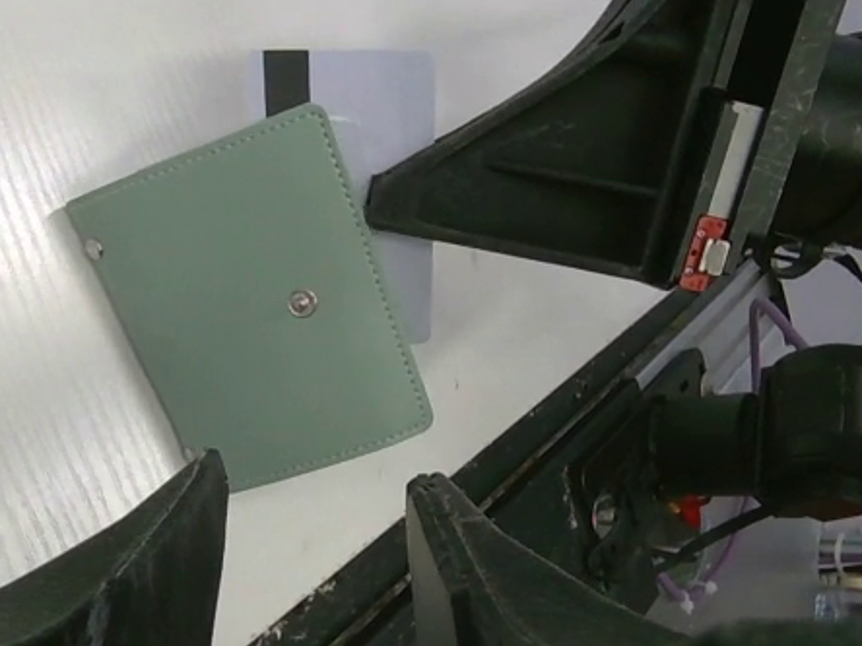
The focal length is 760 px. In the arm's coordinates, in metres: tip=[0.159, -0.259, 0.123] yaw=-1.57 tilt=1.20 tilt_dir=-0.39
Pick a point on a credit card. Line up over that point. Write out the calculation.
Credit card: at (379, 90)
Spot straight below the gripper: (78, 500)
Error right in the picture ≈ 0.042 m
Error up in the picture ≈ 0.112 m
Picture right, in the arm's axes = (cos(yaw), sin(yaw)) = (cos(-1.57), sin(-1.57)) = (0.001, -1.000)
Picture up, in the arm's axes = (-sin(yaw), cos(yaw)) = (1.000, 0.001)
Move = error right × picture right + error up × picture up = 0.042 × (0.001, -1.000) + 0.112 × (1.000, 0.001) = (0.112, -0.042) m
New position = tip + move = (0.159, -0.259) + (0.112, -0.042) = (0.271, -0.301) m
Distance to move = √(0.112² + (-0.042)²) = 0.120 m
Lined up before moving (within 0.02 m)? 0.120 ≥ 0.02, so no
